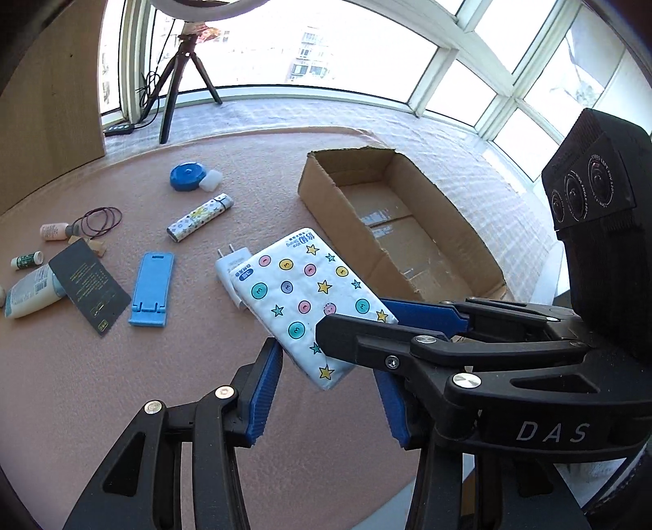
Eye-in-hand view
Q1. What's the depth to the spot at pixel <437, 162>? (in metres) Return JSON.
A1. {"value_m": 0.550}

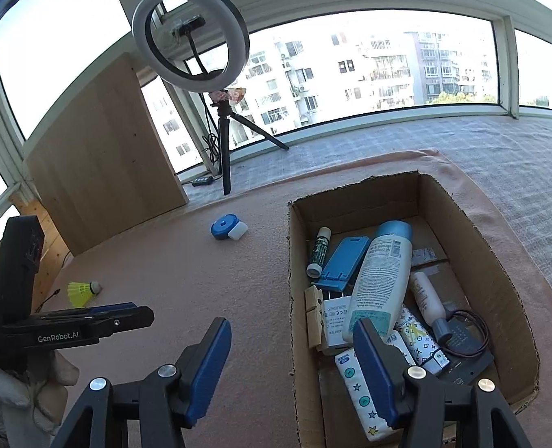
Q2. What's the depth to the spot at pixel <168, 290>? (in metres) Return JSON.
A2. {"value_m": 0.351}

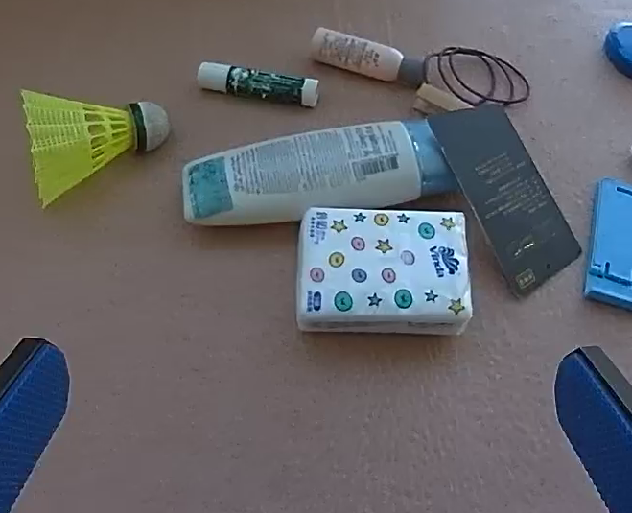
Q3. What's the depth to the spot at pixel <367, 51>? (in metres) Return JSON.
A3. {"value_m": 0.327}

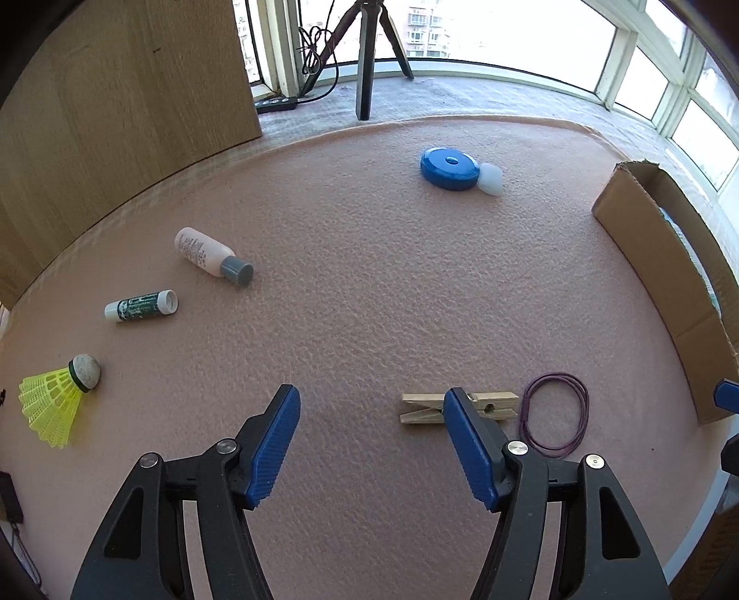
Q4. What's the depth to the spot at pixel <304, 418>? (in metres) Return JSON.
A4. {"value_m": 0.134}

